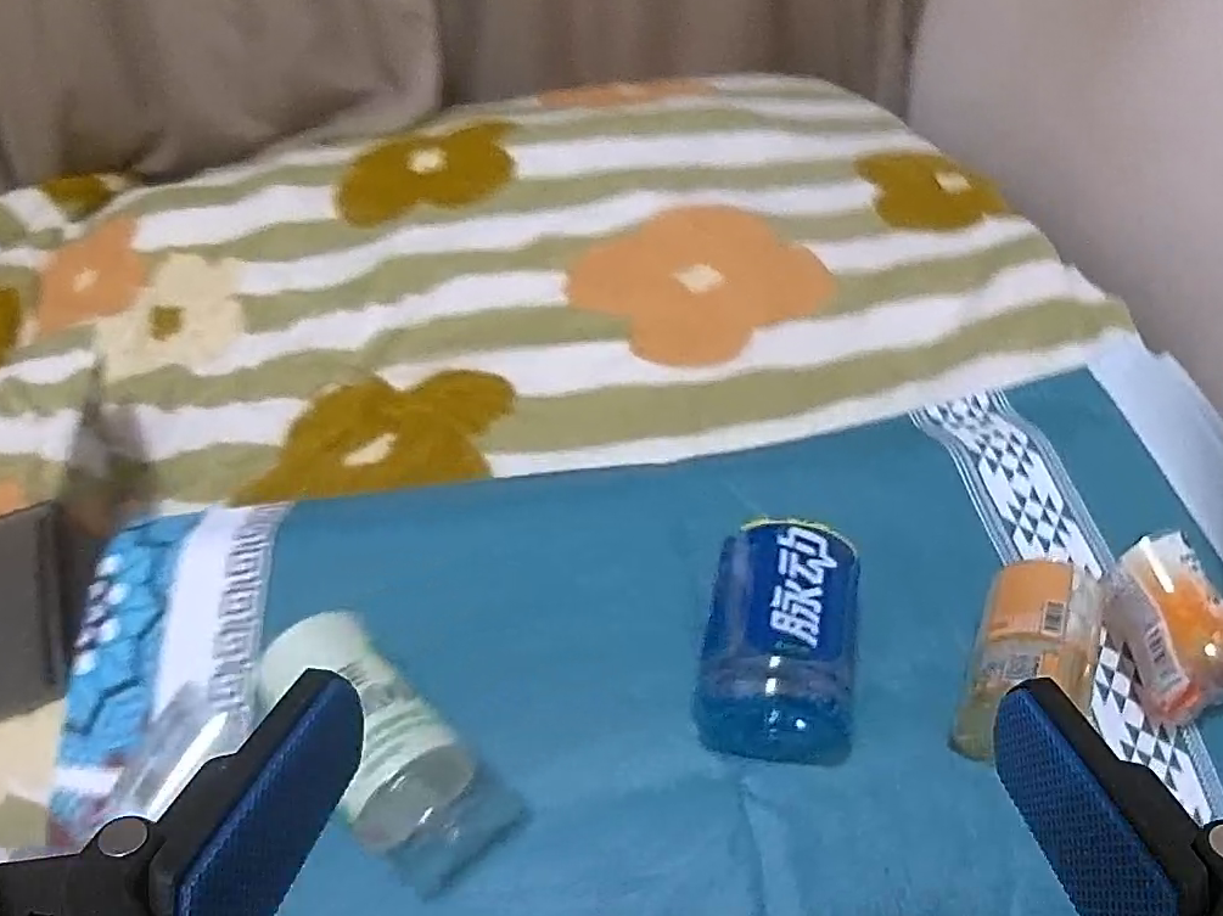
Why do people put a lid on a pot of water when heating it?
A lid traps heat and steam, so the water boils faster.
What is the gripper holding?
Nothing, its jaws are open
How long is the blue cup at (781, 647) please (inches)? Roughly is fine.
My estimate is 4 inches.
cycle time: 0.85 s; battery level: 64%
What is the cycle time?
The cycle time is 0.85 s.
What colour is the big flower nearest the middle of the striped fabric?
Orange
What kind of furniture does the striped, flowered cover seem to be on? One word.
Bed
